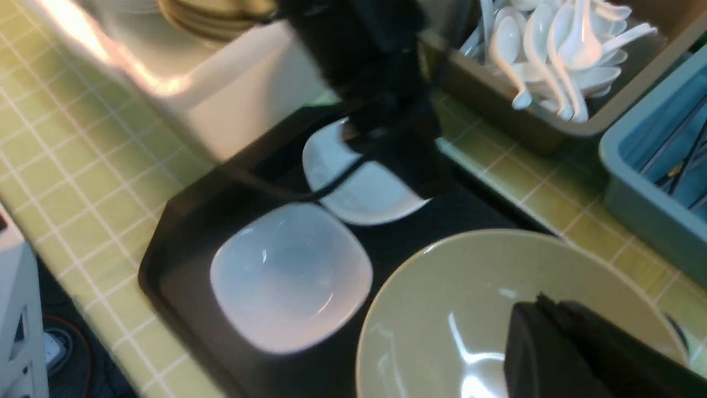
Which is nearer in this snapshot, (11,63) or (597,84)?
(597,84)

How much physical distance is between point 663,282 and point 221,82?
1.332ft

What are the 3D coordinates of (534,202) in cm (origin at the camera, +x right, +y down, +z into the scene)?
(16.1, -0.6, 47.1)

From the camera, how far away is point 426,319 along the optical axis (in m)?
0.398

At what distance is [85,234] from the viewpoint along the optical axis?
488 millimetres

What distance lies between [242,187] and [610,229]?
0.343 m

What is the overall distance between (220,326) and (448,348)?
19.3 centimetres

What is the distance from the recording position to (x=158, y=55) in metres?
0.600

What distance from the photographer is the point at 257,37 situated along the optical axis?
0.425 metres

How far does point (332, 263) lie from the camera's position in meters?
0.440

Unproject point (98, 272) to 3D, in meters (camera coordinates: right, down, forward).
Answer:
(-0.246, 0.060, 0.467)

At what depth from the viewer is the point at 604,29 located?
0.479 m

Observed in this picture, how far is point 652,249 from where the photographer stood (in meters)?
0.442

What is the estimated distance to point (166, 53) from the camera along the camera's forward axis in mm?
601

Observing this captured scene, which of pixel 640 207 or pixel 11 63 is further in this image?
pixel 11 63

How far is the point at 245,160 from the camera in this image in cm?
48.6

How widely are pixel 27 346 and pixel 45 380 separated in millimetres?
62

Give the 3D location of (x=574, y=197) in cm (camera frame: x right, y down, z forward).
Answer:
(19.8, -1.1, 47.1)

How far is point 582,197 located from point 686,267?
0.101 meters

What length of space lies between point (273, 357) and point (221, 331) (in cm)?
5.2

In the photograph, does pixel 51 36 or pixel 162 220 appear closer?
pixel 162 220
